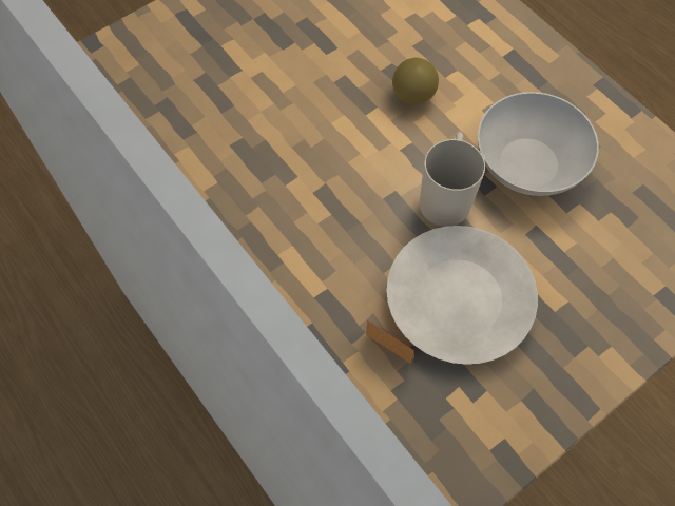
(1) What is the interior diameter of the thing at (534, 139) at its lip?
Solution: 16cm
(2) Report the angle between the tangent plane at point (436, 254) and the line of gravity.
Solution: 66 deg
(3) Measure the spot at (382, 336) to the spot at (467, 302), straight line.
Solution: 13cm
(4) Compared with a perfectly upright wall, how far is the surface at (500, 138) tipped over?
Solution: 48 deg
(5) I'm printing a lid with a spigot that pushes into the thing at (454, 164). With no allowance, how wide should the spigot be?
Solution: 7cm
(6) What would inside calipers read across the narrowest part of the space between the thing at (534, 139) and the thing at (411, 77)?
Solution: 8cm
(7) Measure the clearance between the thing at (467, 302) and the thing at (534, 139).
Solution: 7cm
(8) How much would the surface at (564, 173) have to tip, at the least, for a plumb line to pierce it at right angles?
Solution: 42 deg
